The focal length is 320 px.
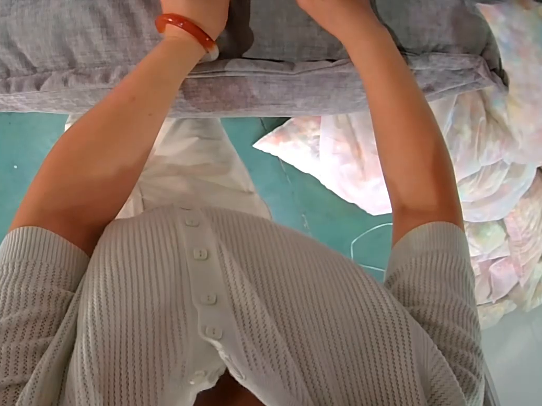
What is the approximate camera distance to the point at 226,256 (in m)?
0.23

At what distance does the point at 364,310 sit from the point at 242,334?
9.8cm

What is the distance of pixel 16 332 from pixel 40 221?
0.301 feet

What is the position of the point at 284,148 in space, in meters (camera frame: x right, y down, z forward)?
(0.062, -0.222, 1.324)

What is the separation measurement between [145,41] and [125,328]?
285 millimetres

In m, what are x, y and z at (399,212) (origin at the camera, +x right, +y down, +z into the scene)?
(0.142, 0.010, 0.332)

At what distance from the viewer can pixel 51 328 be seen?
0.15 m

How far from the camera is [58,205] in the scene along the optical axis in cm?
20.2

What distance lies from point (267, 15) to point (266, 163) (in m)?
1.14

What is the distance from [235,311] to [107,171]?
0.475ft

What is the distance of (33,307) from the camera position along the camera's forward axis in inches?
5.87

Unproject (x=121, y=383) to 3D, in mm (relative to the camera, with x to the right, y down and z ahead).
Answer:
(-75, 101, 141)

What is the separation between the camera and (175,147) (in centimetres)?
49.1

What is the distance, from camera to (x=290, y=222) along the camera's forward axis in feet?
5.96

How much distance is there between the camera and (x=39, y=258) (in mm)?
174

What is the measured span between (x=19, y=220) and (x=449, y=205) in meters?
0.39

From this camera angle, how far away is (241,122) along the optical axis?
1234 mm

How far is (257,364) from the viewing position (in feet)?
0.56
